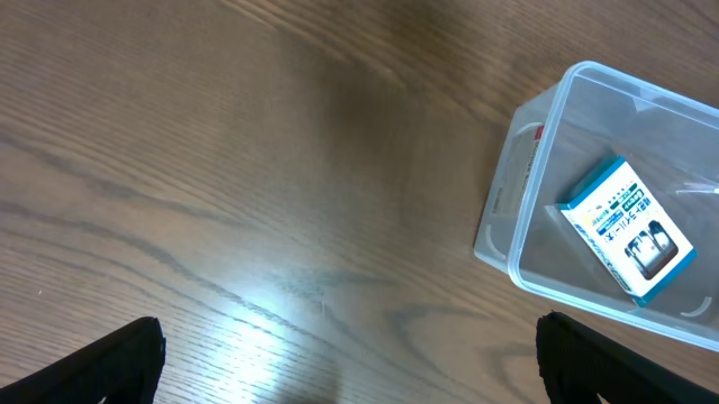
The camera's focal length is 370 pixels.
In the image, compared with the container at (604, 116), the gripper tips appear lower.
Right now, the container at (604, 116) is 0.39 m from the gripper tips.
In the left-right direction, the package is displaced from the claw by 0.27 m to the right.
